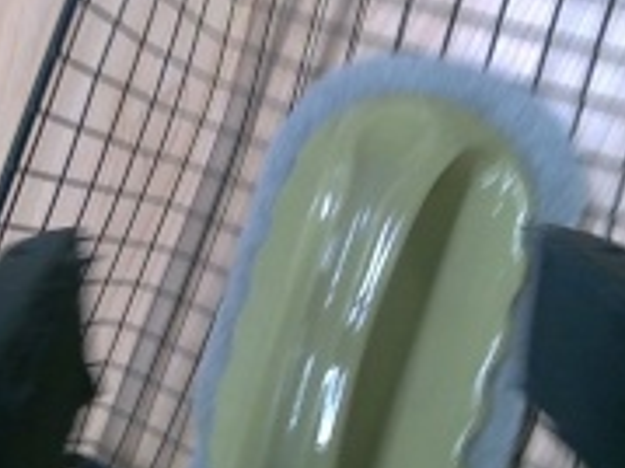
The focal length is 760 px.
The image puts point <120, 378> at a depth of 231 millimetres.
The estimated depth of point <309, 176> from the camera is 182 millimetres.
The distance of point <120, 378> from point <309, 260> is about 90 millimetres.
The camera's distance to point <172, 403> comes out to 225 millimetres.
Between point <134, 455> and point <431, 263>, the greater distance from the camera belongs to point <134, 455>.
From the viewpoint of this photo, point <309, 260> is 175 millimetres away.
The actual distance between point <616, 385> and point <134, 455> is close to 174 millimetres.
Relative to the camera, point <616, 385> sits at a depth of 88 millimetres.
